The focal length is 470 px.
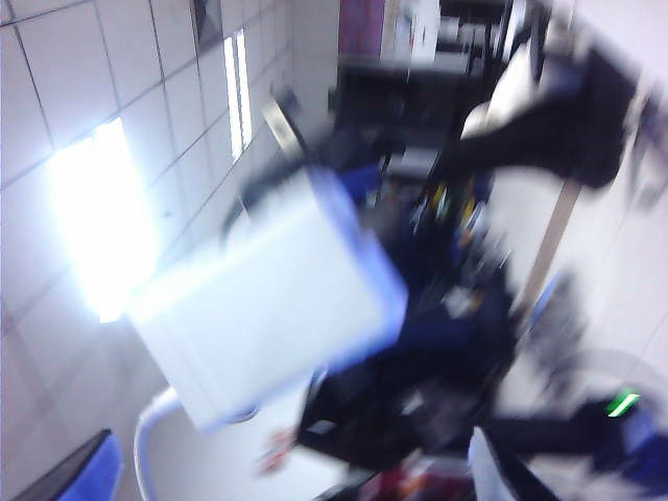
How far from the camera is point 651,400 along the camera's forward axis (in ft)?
1.536

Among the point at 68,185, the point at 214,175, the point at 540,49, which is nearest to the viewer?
the point at 540,49

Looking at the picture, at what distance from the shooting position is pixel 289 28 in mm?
6052

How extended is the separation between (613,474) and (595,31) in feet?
2.943

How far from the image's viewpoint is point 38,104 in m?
2.308

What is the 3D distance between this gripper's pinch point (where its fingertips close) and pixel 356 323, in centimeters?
3.6

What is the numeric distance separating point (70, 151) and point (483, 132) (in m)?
2.135

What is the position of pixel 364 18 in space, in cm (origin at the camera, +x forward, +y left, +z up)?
(592.5, -30.7, 286.9)

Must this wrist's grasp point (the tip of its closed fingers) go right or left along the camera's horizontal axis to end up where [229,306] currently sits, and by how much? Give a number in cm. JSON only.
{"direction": "left", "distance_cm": 2.2}

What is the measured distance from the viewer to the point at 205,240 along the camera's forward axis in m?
4.397

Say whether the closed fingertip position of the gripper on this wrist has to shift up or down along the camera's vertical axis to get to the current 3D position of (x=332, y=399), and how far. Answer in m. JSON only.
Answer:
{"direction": "down", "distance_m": 0.130}

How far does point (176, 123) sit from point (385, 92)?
10.574ft

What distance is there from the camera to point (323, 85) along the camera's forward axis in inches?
246.38

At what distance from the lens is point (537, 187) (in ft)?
11.437

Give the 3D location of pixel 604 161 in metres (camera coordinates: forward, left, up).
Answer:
(1.723, -0.956, 0.317)

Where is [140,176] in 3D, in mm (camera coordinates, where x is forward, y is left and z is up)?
(3246, 1360, 492)

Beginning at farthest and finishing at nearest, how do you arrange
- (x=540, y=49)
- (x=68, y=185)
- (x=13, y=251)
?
(x=68, y=185)
(x=13, y=251)
(x=540, y=49)

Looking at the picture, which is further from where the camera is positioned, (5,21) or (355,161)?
(5,21)

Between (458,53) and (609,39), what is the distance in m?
4.877

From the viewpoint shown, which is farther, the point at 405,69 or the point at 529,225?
the point at 405,69

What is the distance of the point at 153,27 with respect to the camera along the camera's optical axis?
3.170 meters

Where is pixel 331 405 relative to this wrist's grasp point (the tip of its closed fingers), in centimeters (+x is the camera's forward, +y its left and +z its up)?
(43.8, 0.1, -13.9)

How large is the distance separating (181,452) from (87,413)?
101.2 centimetres

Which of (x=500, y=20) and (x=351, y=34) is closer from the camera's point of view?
(x=500, y=20)

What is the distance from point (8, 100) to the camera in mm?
2136

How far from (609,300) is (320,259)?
2.401 meters

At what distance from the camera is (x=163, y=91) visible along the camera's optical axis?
133.45 inches
